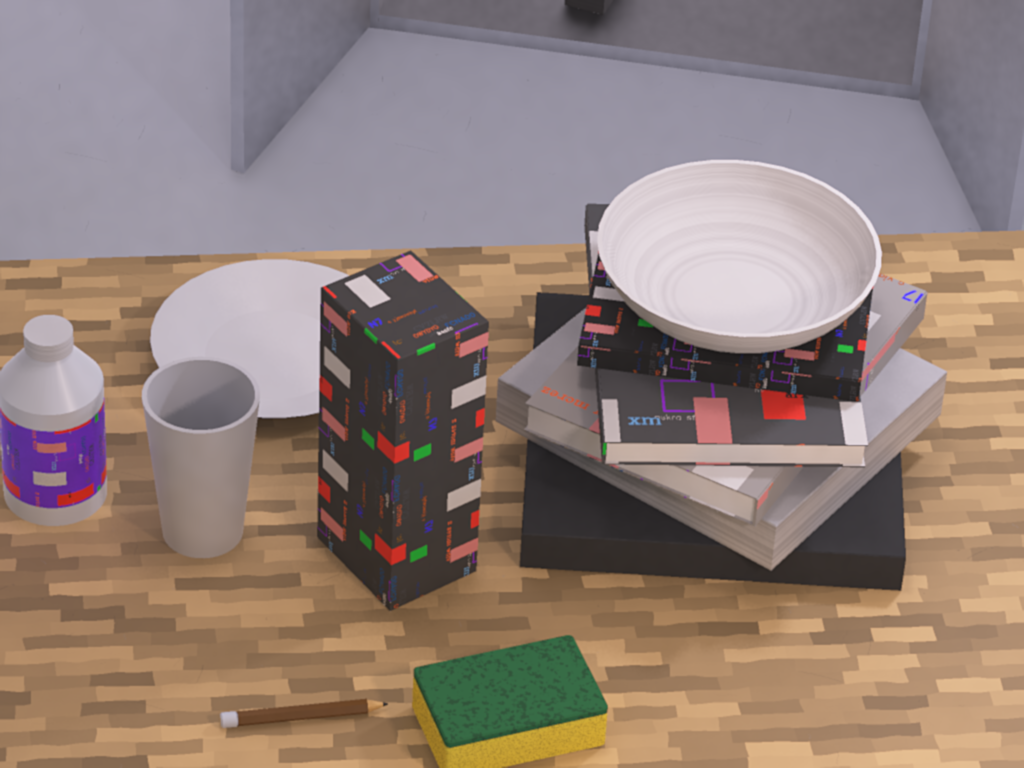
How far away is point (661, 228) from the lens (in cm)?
243.3

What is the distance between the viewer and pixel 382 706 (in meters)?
2.294

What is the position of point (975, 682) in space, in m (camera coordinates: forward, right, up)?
(2.337, 0.282, -0.181)

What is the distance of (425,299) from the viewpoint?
2274 millimetres

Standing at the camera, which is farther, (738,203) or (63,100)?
(63,100)

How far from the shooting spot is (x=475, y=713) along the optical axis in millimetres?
2252

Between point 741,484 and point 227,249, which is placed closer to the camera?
point 741,484

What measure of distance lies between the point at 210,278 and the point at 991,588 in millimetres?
566

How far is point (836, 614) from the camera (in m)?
2.377

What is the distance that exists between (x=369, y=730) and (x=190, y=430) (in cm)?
21.0

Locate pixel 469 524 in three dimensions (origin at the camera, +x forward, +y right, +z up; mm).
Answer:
(2361, -26, -86)

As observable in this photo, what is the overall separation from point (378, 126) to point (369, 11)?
0.169m

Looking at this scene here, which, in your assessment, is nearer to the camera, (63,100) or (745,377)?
(745,377)

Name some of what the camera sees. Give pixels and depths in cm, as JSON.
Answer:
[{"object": "bottle", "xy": [52, 427], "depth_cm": 235.5}, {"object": "box", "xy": [400, 428], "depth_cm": 226.8}]

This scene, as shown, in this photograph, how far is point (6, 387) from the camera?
7.740ft

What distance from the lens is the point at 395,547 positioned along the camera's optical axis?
7.640ft

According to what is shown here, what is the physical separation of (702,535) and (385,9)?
165.9 centimetres

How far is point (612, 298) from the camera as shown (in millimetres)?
2405
